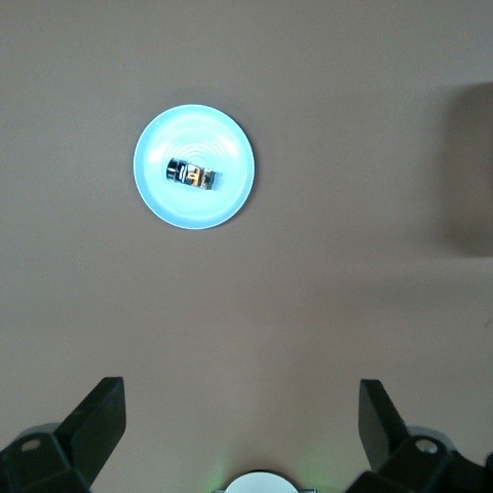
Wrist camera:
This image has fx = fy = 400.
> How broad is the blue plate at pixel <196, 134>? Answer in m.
0.183 m
